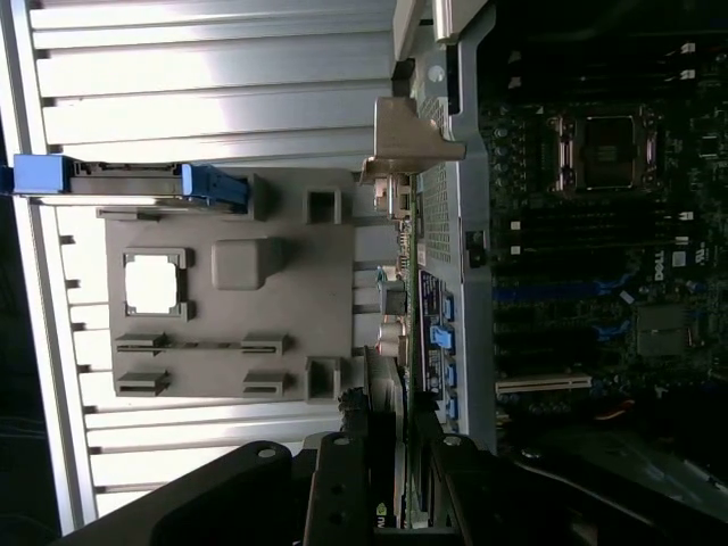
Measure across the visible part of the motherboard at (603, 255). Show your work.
True size ≈ 31.6 cm
Edge pixels: (603, 43), (603, 418)
Size in pixels = 418 - 43 = 375 px
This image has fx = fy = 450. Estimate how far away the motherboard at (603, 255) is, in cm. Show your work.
Depth = focal length · true size / size in pixels = 450 · 31.6 / 375 = 37.9 cm
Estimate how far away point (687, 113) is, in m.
0.38
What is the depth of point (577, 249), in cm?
38.8
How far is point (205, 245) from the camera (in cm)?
39.7
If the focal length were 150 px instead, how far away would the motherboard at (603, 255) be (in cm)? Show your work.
Depth = focal length · true size / size in pixels = 150 · 31.6 / 375 = 12.6 cm
